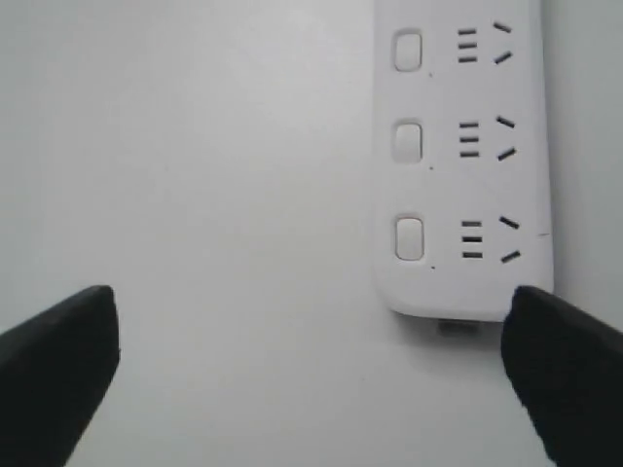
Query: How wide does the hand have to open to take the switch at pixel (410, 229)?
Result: 11 mm
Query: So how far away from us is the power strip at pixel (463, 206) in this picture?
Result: 200 mm
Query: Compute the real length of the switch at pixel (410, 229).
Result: 18 mm
